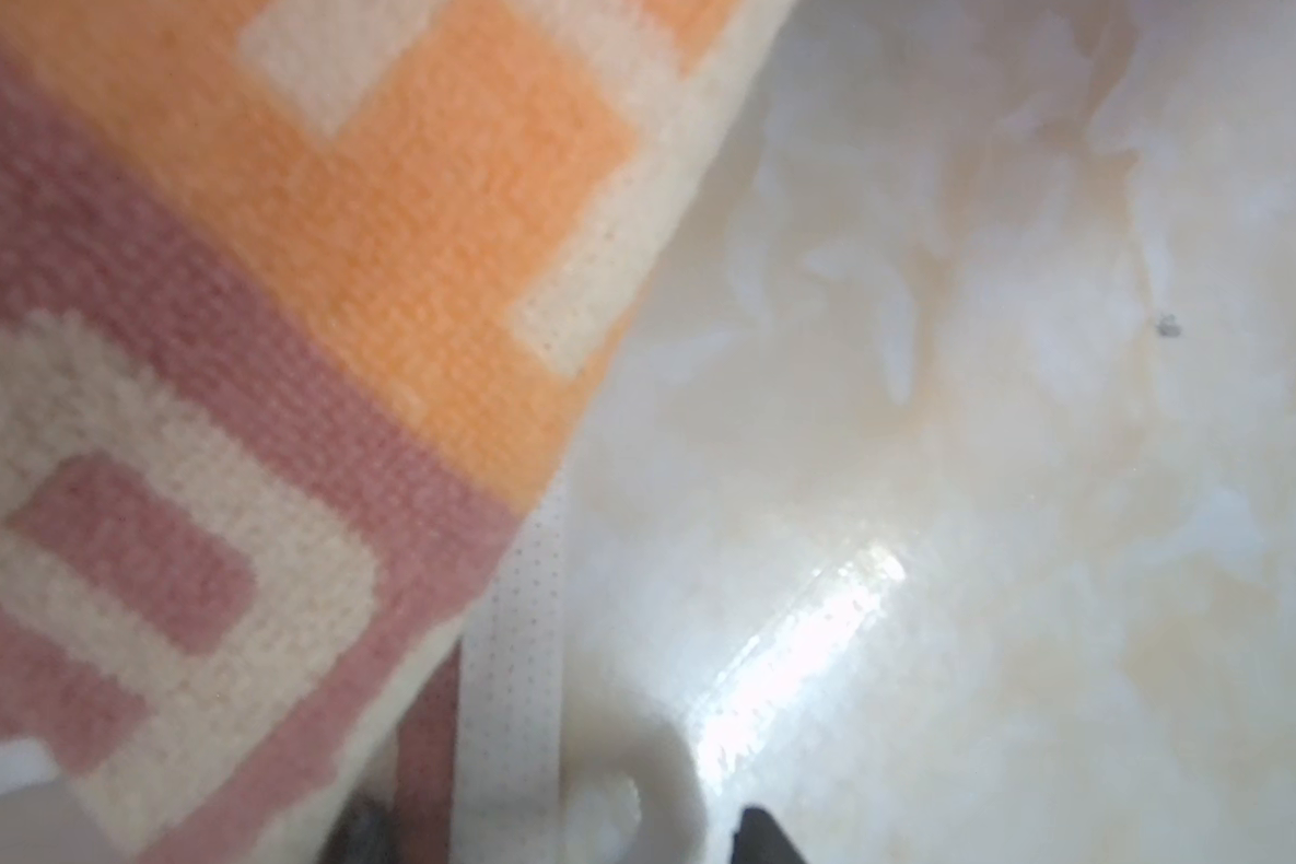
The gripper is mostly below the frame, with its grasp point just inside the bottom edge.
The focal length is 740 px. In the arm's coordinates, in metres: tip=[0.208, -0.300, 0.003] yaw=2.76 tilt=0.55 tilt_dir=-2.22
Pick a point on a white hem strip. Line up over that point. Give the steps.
White hem strip: pixel (511, 743)
Spot straight below the gripper: (552, 852)
Error right in the picture ≈ -0.005 m
Error up in the picture ≈ 0.013 m
Picture right, in the arm's axes = (cos(yaw), sin(yaw)) = (cos(2.76), sin(2.76)) = (-0.928, 0.372)
Picture up, in the arm's axes = (-sin(yaw), cos(yaw)) = (-0.372, -0.928)
Move = error right · picture right + error up · picture up = -0.005 · (-0.928, 0.372) + 0.013 · (-0.372, -0.928) = (0.000, -0.014) m
Target = tip + move = (0.208, -0.300) + (0.000, -0.014) = (0.208, -0.314) m
Distance to move = √(0.000² + (-0.014)²) = 0.014 m
Lined up to begin with (within 0.02 m)? 0.014 < 0.02, so yes
